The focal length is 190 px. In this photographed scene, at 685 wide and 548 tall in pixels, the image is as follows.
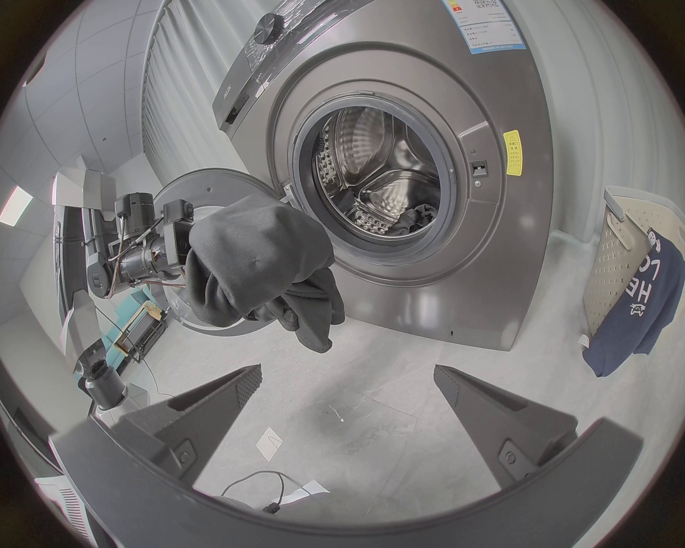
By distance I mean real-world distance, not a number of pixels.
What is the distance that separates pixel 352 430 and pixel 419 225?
580mm

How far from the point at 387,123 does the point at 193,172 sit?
19.84 inches

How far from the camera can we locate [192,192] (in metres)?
0.314

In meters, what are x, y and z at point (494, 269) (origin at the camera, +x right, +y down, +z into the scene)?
(0.256, -0.008, 0.260)

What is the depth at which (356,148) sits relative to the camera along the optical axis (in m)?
0.537

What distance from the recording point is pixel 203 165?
4.386 feet

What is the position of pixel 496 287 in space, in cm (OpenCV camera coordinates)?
(27.7, 2.3, 27.8)

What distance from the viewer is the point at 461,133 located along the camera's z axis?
0.171 m

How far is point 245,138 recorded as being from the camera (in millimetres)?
339

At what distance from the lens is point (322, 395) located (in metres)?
0.518

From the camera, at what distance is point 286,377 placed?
621 mm

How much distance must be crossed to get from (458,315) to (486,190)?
0.288 metres

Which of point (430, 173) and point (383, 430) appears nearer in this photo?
point (383, 430)

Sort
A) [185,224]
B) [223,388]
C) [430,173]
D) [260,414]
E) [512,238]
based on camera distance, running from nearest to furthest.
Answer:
[223,388], [185,224], [512,238], [430,173], [260,414]

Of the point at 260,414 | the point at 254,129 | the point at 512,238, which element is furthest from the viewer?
the point at 260,414

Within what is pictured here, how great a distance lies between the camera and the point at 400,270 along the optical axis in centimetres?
40.3

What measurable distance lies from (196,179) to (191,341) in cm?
137.8

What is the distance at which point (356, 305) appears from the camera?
1.989 ft

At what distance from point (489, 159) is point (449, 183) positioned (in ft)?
0.205

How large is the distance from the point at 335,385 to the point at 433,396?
29.4 centimetres

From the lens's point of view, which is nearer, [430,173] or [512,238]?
[512,238]

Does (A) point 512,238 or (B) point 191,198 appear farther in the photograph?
(B) point 191,198

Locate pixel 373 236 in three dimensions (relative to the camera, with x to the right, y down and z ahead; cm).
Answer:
(7.6, -9.5, 45.9)
